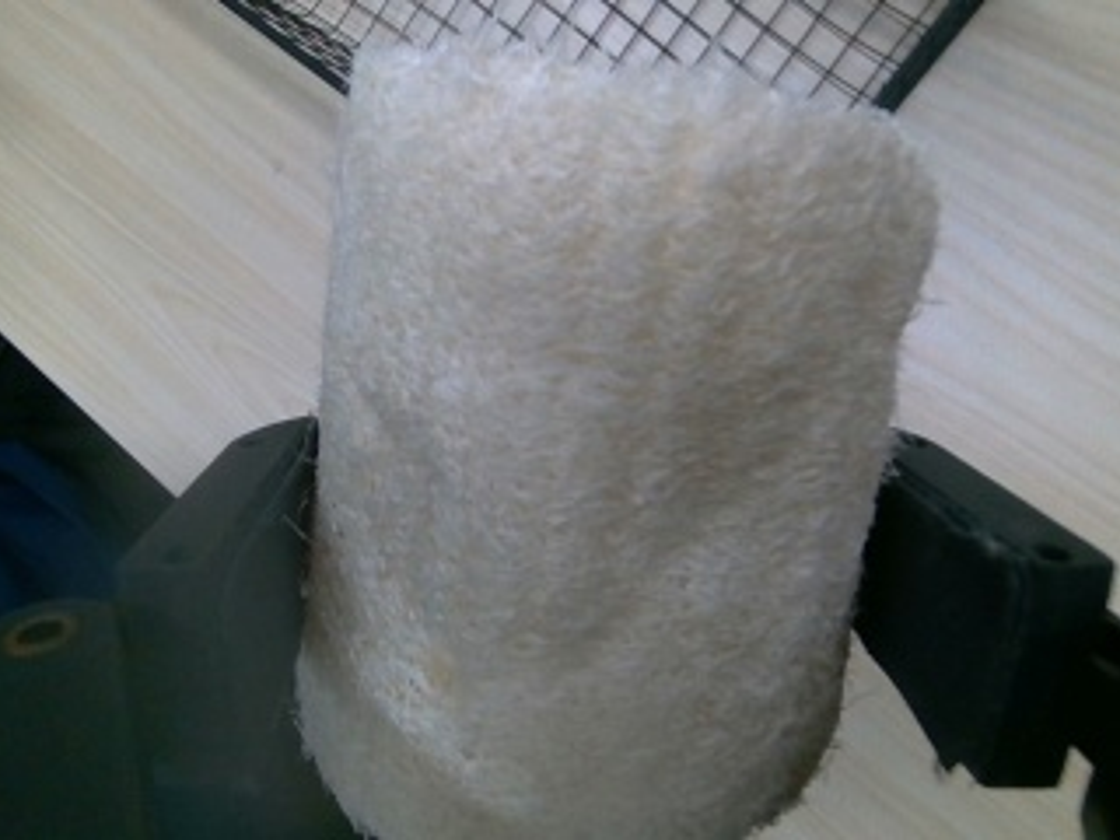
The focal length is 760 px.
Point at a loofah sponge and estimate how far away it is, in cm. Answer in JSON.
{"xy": [635, 236], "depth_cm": 5.7}
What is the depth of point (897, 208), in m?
0.061
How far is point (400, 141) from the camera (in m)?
0.061
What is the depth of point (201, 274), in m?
0.335
